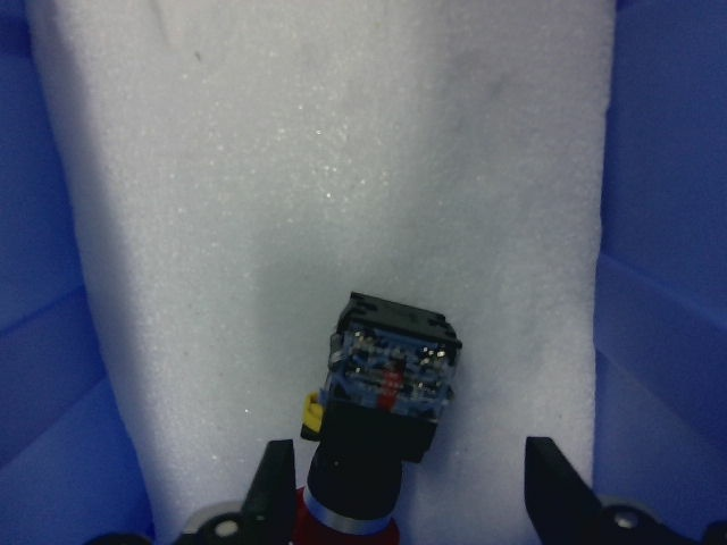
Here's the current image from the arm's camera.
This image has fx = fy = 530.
Question: What distance separates the red button located at (386,399) from the camera (inches)? Round it.
Answer: approximately 6 inches

